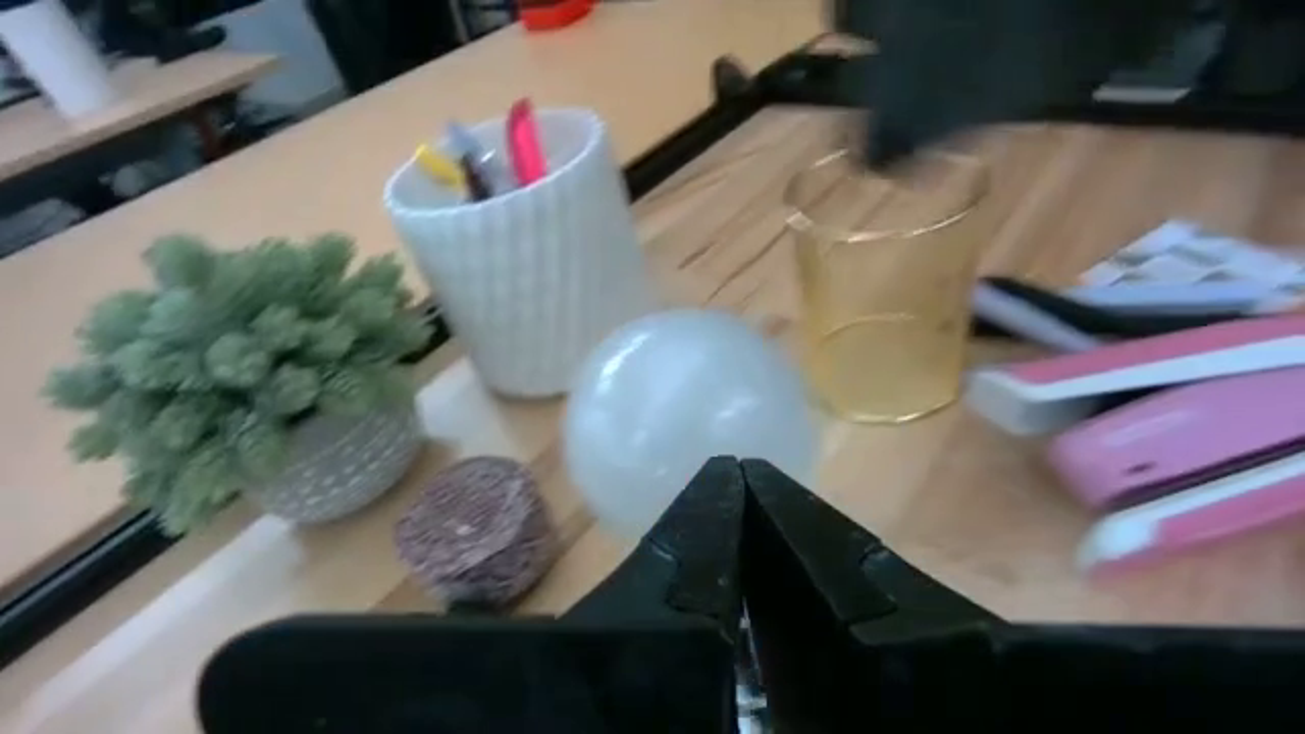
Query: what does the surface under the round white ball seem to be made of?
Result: wood, or something wood-look
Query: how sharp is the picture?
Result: rather soft and blurry
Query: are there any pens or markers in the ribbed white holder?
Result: yes, a few colourful ones are sticking out of it.
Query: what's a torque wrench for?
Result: it tightens a bolt or nut to a set amount of torque.
Query: In the real world, how wide is the item at (474,533) (millimeters)?
Result: About 58 millimetres.
Query: Based on this photo, what's the distance between the small potted plant at (233,372) and the amber translucent cup at (885,286) (millimeters)?
Result: About 256 millimetres.
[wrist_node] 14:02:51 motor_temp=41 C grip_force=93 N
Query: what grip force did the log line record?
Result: 93 N
